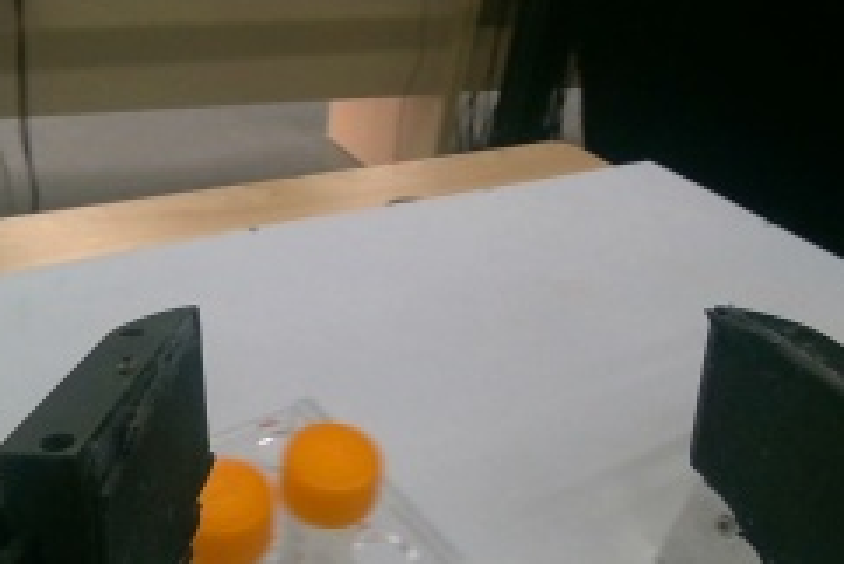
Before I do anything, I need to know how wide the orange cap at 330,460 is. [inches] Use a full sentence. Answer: To fit around the orange cap at 330,460, the fingers should spread 0.8 in.
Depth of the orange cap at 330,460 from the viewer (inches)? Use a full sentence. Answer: By my estimate, the orange cap at 330,460 is 6.1 in from the camera.
